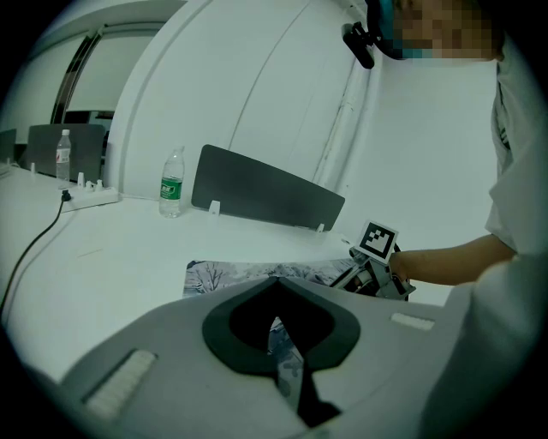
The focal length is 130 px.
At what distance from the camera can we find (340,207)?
763 mm

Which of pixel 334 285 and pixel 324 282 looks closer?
pixel 334 285

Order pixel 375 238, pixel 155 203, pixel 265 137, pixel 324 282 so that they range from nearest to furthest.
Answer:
pixel 375 238 → pixel 324 282 → pixel 155 203 → pixel 265 137

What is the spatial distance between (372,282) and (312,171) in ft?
2.222

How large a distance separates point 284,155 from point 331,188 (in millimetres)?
416

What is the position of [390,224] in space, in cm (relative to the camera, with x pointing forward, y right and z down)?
(66.6, 73.2, 5.1)

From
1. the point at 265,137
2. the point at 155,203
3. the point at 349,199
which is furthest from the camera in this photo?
the point at 349,199

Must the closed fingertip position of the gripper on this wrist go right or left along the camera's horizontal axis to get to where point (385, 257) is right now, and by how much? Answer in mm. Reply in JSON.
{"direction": "right", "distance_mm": 177}

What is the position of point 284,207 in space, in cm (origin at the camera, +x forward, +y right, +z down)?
(61.4, 4.4, -4.0)

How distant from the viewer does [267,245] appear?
1.393 ft

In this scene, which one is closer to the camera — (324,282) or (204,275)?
(204,275)

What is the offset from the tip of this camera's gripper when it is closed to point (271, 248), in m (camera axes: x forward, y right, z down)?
(0.308, -0.020, 0.052)

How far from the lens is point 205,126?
0.443 meters

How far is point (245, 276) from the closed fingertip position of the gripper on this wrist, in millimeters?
188

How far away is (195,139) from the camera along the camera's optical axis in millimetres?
448

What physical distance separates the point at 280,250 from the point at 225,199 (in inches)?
11.49

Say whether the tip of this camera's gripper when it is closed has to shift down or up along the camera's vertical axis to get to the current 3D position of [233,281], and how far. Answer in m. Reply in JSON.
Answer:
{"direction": "down", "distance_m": 0.079}

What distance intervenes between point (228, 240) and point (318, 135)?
2.376 ft

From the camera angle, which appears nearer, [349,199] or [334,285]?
[334,285]

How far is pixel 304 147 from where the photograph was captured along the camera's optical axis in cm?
66.1

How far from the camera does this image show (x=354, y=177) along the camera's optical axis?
88.1 cm

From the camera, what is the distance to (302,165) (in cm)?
70.3

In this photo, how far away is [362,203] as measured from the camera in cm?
82.7

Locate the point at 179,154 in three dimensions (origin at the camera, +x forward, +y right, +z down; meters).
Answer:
(0.305, -0.281, -0.180)

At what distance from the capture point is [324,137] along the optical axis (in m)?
0.677

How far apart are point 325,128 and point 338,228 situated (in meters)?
0.721

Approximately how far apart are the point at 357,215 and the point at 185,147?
109.8 cm
